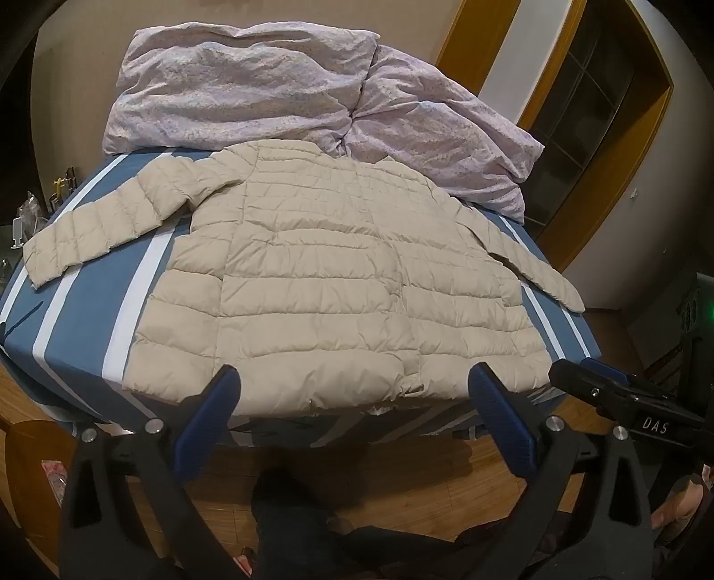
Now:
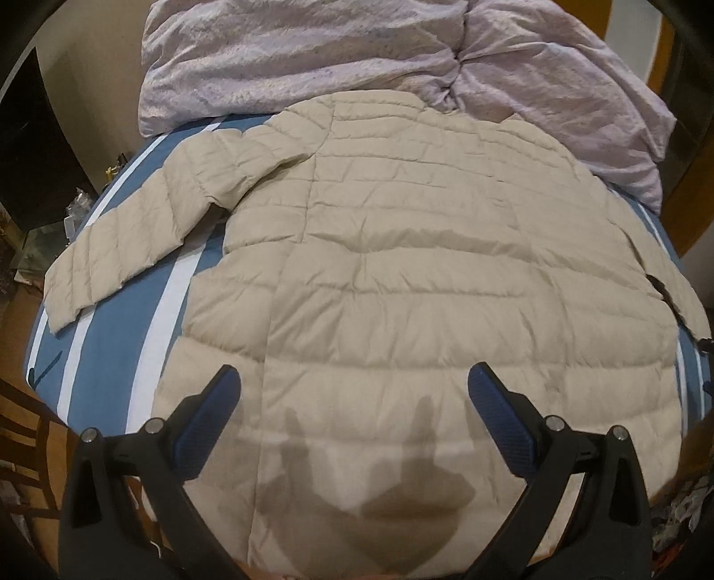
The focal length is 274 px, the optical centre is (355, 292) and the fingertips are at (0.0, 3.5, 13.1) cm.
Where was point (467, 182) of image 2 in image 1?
[341, 199]
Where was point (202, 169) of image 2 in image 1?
[176, 179]
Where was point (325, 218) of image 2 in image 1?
[254, 213]
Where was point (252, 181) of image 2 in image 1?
[210, 191]
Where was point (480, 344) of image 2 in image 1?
[342, 267]
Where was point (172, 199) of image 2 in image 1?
[151, 197]
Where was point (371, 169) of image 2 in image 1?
[281, 191]
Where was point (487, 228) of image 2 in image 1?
[350, 221]
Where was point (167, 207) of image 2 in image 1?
[147, 202]
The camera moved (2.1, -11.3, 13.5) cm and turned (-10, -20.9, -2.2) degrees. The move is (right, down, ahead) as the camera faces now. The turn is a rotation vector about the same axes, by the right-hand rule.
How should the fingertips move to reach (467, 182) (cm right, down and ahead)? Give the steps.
In image 1: (341, 199)
Lens distortion: too large to triangulate
Estimated depth ≈ 25.9 cm
Right of the camera ≈ 11.9 cm
Down from the camera ≈ -11.7 cm
Offset = (right, down, depth) − fingertips = (11.9, -11.7, 25.9) − (0.0, 3.5, 13.1) = (11.9, -15.2, 12.8) cm
Between the fingers? no
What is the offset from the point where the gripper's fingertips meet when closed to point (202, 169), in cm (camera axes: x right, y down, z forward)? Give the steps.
In image 1: (176, 179)
Lens distortion: too large to triangulate
Estimated depth ≈ 23.0 cm
Right of the camera ≈ -15.8 cm
Down from the camera ≈ -12.6 cm
Offset = (right, down, depth) − fingertips = (-15.8, -12.6, 23.0) − (0.0, 3.5, 13.1) = (-15.8, -16.1, 9.9) cm
Between the fingers? no
